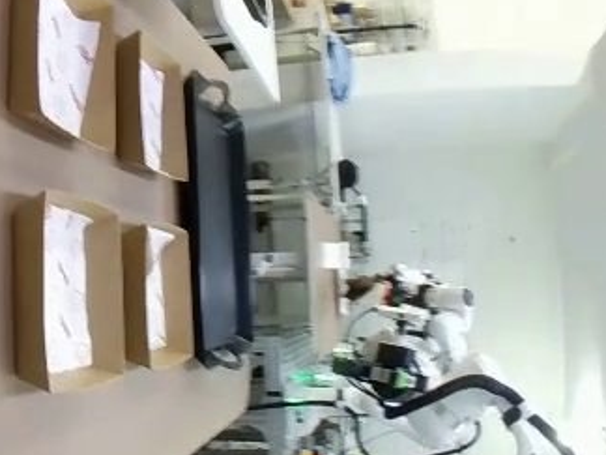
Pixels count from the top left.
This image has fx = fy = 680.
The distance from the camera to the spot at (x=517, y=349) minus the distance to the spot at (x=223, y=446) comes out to two hundred twenty-six centimetres.
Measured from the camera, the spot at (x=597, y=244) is four hundred twenty-two centimetres away.
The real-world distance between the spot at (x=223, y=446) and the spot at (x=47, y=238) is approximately two hundred thirteen centimetres.
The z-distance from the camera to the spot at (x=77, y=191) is fifty-six centimetres.
